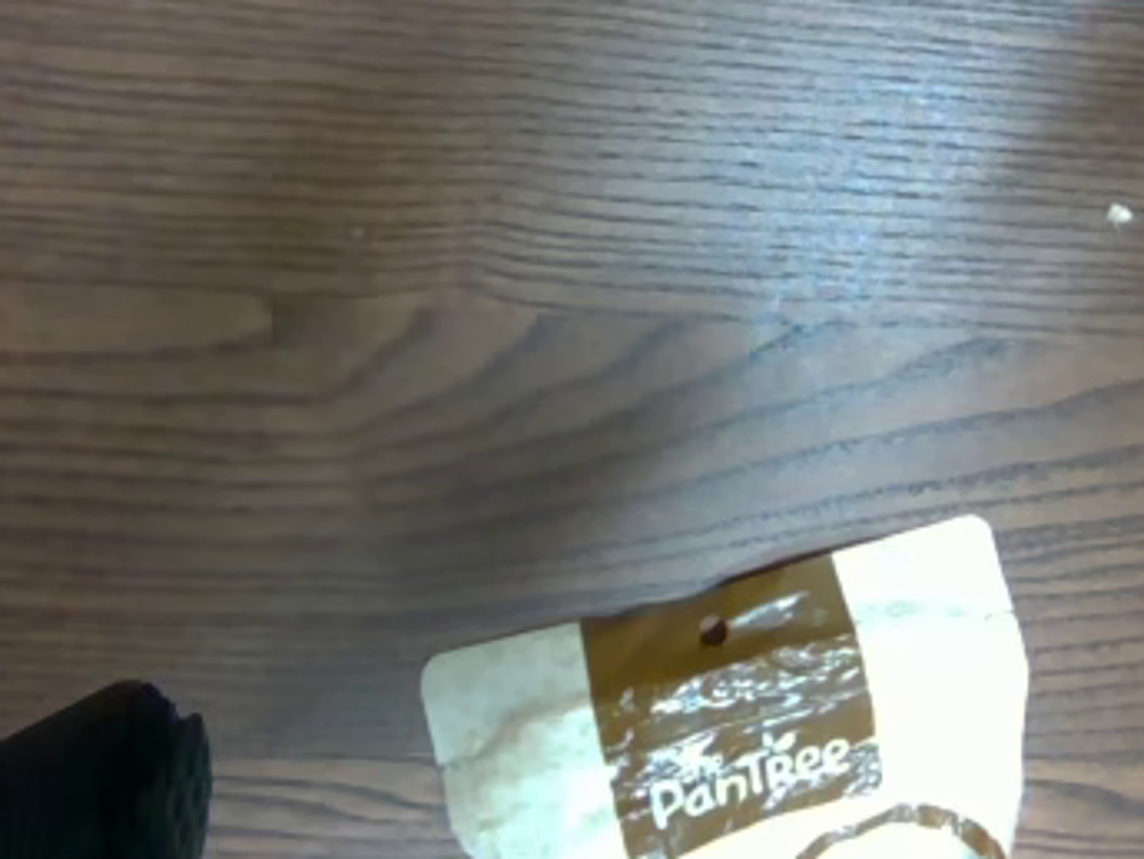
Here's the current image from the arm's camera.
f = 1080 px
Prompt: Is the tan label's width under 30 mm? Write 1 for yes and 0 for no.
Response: 0

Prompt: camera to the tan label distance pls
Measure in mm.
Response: 274 mm.

